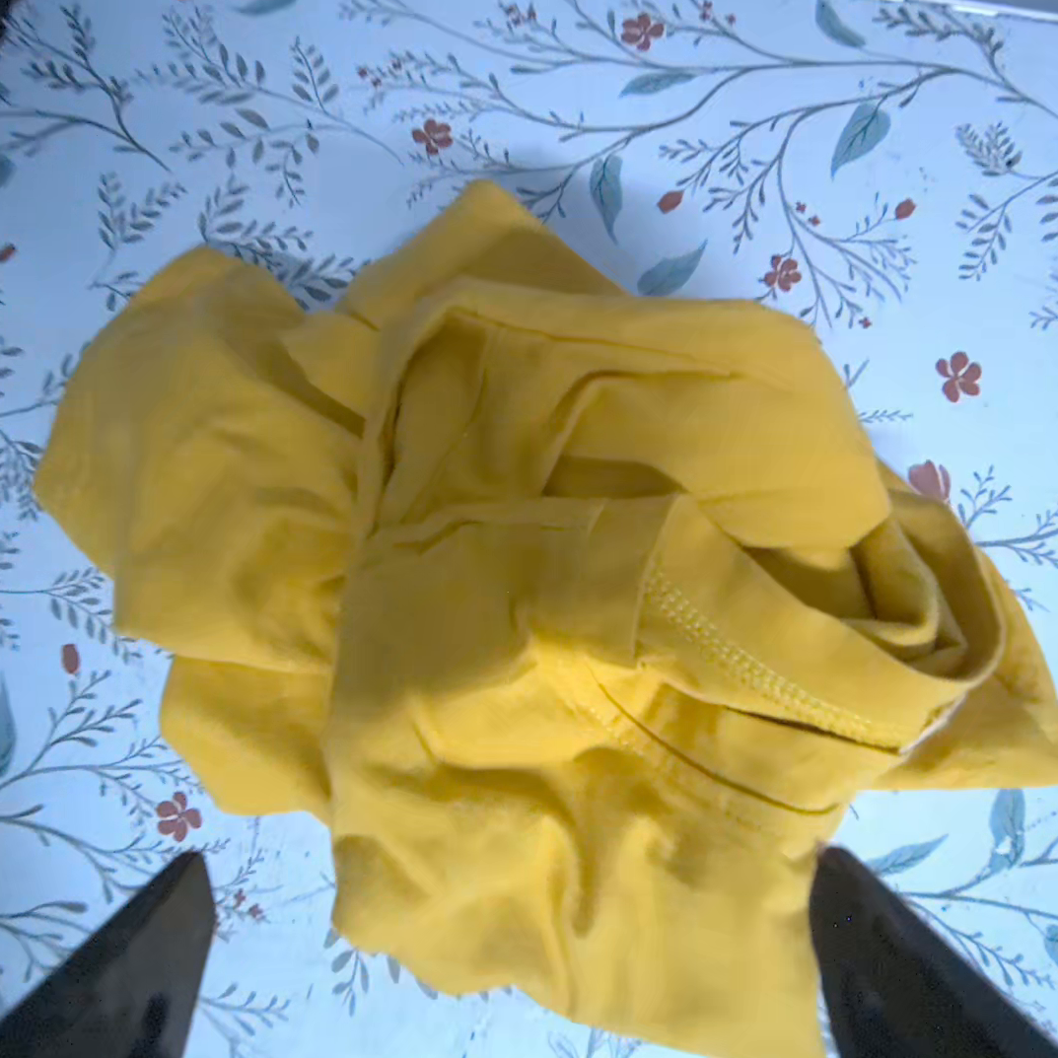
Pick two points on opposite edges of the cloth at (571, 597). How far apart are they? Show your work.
Real span ≈ 15.1 cm
Edge pixels: (331, 828), (824, 355)
Span in pixels = sqrt((824 - 331)^2 + (828 - 355)^2) = 683 px
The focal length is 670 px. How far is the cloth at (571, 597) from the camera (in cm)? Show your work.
Depth = focal length * real span / span in pixels = 670 * 15.1 / 683 = 14.8 cm
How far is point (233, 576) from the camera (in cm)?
17.0
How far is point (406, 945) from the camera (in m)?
0.153
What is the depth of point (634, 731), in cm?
17.2
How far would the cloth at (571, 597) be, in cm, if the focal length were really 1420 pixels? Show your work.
Depth = focal length * real span / span in pixels = 1420 * 15.1 / 683 = 31.4 cm
